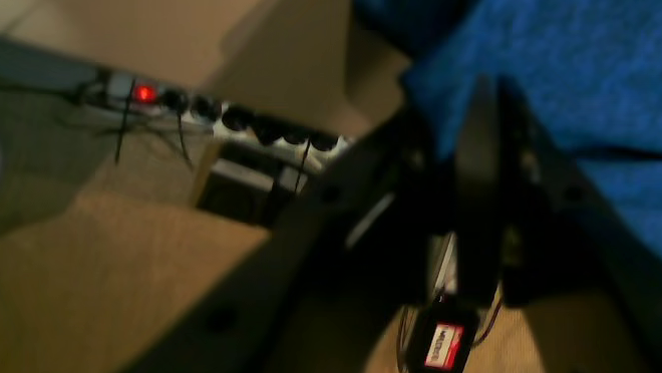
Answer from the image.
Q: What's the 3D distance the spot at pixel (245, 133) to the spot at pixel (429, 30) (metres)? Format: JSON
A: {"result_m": 0.737}
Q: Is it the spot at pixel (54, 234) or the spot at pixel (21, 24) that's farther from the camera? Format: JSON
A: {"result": "spot at pixel (54, 234)"}
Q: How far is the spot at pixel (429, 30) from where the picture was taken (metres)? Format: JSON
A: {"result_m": 0.124}
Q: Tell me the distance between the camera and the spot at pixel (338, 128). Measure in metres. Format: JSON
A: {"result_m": 0.144}
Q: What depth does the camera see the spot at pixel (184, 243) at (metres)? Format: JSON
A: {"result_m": 0.950}
